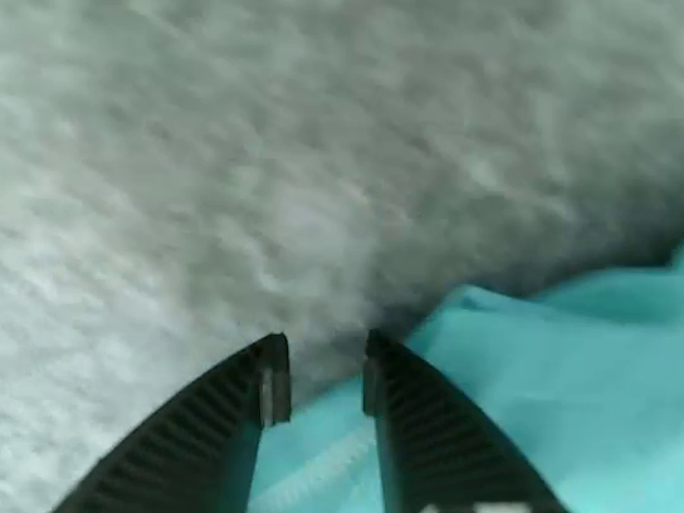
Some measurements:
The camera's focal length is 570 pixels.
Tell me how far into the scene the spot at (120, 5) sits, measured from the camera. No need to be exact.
Close to 8 cm.

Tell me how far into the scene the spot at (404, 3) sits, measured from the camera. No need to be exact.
Close to 9 cm.

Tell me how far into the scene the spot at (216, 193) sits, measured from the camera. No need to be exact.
Close to 10 cm.

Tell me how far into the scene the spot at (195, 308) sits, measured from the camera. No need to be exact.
Close to 12 cm.

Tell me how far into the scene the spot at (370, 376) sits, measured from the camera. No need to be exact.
Close to 12 cm.

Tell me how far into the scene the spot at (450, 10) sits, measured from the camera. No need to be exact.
Close to 9 cm.

